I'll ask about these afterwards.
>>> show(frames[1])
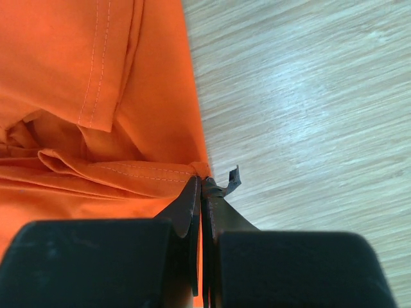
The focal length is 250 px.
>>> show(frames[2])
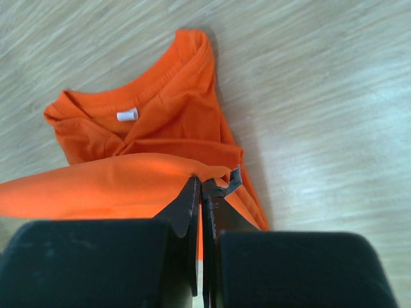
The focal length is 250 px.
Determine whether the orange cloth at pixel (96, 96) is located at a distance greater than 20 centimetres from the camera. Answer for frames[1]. No.
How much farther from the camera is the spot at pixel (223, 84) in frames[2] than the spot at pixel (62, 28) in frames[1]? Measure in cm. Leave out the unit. 10.2
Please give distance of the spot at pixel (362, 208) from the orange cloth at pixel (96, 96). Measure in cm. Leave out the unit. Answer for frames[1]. 21.5
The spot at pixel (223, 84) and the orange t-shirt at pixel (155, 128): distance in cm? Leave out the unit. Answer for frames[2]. 8.6
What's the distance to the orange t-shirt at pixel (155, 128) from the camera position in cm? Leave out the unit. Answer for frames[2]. 27.0
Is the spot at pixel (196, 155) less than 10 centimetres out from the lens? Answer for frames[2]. No.
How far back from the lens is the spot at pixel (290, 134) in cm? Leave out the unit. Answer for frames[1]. 17.9
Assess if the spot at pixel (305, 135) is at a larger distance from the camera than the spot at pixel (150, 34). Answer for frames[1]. Yes.
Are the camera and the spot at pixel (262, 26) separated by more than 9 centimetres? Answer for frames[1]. Yes.
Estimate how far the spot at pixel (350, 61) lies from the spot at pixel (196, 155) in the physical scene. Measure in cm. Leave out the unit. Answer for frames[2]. 15.8
